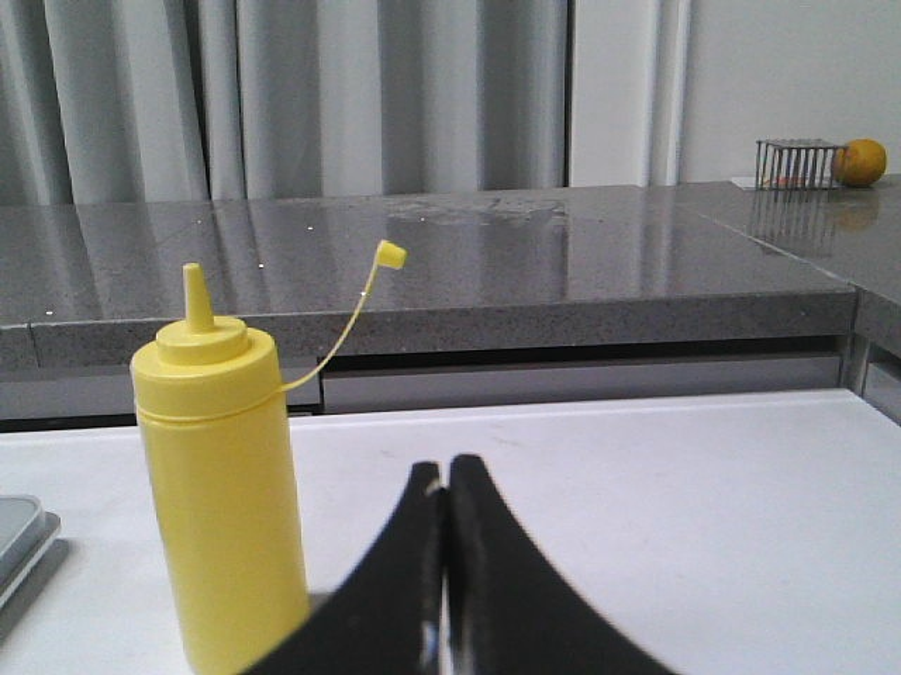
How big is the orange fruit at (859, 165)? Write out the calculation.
True size ≈ 6.6 cm
Edges: (859, 139), (859, 186)
Size in the image = 186 - 139 = 47 px
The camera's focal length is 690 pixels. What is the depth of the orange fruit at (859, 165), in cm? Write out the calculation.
Distance from the camera = focal length × true size / size in the image = 690 × 6.6 / 47 = 96.9 cm
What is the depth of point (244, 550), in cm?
31.7
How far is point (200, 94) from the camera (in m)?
1.118
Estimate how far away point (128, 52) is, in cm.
107.4
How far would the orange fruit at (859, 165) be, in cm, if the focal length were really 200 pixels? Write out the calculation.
Distance from the camera = focal length × true size / size in the image = 200 × 6.6 / 47 = 28.1 cm
